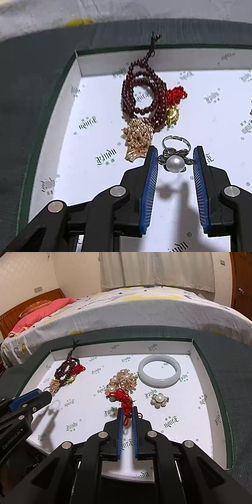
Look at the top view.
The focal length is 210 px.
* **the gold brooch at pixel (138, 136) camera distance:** 16.2 centimeters
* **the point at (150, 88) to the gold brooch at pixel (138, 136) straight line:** 6.8 centimeters
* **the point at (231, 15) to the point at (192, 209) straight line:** 39.3 centimeters
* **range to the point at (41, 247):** 5.3 centimeters
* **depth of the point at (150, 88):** 20.9 centimeters
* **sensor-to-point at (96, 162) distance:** 16.4 centimeters
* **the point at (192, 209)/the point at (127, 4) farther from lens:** the point at (127, 4)
